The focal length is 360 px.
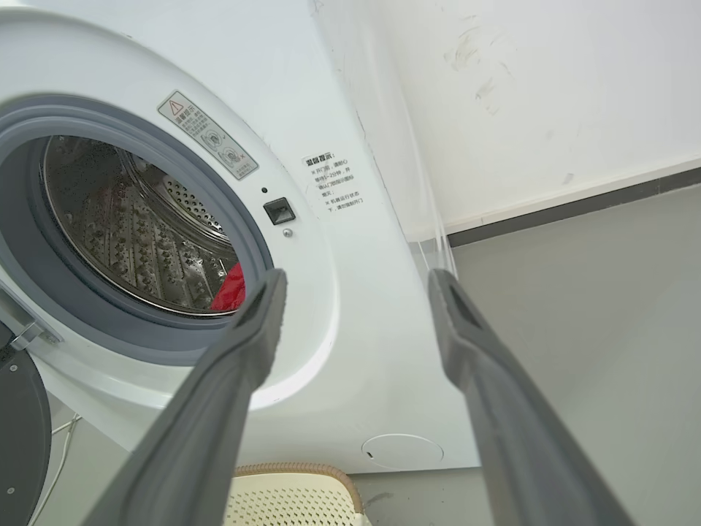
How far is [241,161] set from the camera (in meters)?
0.298

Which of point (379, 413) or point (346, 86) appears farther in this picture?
point (379, 413)

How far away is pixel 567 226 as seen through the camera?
2.866ft

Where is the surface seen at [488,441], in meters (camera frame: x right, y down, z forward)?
(0.027, 0.035, 0.069)

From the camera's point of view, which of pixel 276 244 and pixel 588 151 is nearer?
pixel 276 244

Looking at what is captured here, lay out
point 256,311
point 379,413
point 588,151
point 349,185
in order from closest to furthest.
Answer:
1. point 256,311
2. point 349,185
3. point 379,413
4. point 588,151

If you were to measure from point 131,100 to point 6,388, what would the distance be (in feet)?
1.376

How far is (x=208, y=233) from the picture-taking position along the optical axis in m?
0.847

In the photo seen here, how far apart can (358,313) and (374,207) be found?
11.8 centimetres

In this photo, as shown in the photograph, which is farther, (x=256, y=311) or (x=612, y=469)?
(x=612, y=469)

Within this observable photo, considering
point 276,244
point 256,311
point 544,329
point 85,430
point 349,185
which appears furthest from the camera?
point 85,430

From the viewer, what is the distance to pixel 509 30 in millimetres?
680

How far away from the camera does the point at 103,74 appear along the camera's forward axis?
0.267 metres

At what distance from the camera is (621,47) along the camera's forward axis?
2.179 feet

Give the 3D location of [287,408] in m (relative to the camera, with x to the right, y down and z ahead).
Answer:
(-0.084, 0.194, 0.476)

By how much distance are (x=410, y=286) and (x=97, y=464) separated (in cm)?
98.4

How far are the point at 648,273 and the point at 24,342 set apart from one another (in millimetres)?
1031

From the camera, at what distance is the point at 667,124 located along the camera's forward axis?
72.9 cm

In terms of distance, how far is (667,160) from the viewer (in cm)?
77.2

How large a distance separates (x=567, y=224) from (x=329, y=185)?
2.680 ft

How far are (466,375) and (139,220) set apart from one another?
806 millimetres

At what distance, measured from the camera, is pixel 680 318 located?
1.896 ft

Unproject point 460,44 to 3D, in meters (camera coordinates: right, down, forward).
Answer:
(0.222, -0.442, 0.707)
